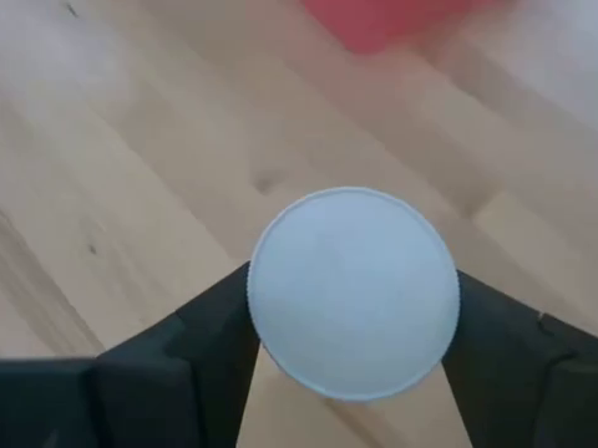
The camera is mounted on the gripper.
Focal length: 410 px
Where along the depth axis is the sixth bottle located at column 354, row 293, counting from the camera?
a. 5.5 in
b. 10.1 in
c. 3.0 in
c
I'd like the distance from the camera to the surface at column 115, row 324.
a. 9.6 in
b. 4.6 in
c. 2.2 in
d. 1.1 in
a
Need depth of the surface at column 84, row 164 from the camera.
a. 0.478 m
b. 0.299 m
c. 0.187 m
b
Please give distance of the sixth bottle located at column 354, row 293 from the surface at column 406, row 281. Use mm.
10 mm
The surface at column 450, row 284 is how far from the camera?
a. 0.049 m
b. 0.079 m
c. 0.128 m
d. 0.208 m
b
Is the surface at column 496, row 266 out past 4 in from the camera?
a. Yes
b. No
a
